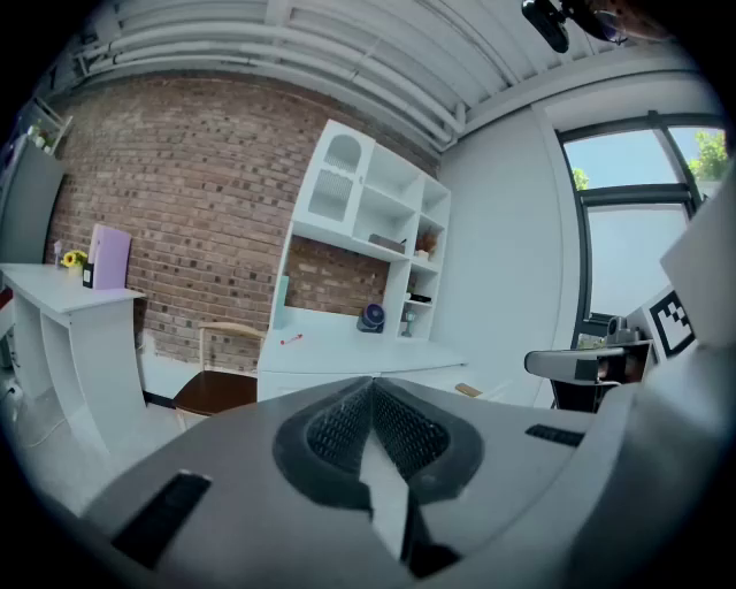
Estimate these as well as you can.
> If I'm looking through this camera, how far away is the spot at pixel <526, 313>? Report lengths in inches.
30.2 inches
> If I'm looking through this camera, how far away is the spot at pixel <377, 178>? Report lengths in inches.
44.8 inches
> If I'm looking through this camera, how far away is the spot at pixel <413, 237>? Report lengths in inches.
41.3 inches
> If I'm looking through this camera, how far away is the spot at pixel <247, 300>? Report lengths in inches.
35.9 inches
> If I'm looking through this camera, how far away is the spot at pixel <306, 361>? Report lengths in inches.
19.7 inches
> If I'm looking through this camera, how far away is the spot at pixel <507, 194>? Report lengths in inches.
35.7 inches
